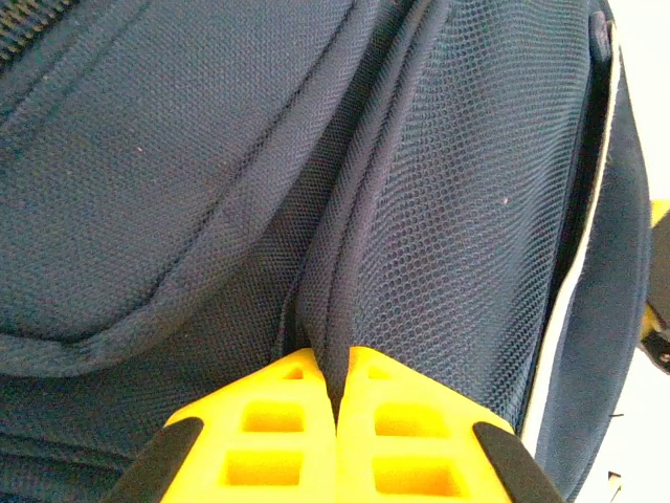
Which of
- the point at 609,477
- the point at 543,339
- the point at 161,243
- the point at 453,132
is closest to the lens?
the point at 161,243

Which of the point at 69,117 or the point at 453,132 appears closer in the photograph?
the point at 69,117

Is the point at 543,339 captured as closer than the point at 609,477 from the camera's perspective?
Yes

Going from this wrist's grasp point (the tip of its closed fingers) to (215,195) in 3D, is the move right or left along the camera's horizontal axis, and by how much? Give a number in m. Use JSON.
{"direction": "left", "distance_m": 0.025}

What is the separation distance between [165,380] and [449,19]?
11.1 centimetres

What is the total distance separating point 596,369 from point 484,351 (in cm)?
7.5

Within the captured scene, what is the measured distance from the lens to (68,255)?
0.074 metres

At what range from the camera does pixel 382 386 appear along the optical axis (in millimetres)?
75

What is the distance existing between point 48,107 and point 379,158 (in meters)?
0.064

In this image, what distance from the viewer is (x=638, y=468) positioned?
0.562 meters

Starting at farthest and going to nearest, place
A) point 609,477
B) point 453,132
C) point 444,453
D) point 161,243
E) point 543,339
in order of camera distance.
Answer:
point 609,477
point 543,339
point 453,132
point 161,243
point 444,453

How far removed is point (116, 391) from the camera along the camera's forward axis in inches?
3.47

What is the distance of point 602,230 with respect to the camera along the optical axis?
167mm

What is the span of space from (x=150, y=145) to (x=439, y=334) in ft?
0.260

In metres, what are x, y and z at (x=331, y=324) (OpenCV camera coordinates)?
(0.000, 0.015, 0.081)

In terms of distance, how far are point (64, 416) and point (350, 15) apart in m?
0.110

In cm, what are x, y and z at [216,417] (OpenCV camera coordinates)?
(-1.9, 2.7, 6.5)

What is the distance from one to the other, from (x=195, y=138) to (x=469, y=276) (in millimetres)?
75

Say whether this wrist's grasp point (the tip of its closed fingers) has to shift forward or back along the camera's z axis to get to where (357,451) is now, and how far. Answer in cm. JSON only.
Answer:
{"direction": "back", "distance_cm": 3.8}

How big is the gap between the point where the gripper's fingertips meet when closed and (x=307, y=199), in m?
0.043

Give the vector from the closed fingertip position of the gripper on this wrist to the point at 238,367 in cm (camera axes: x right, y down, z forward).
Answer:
(-2.4, -0.2, 0.3)

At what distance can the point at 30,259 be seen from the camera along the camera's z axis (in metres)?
0.072

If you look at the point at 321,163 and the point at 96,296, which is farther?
the point at 321,163

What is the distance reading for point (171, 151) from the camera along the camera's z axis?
8.0 centimetres

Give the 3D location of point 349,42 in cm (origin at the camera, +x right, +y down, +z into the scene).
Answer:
(0.4, -4.9, 9.6)

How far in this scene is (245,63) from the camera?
8.6cm

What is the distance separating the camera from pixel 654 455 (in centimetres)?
54.6
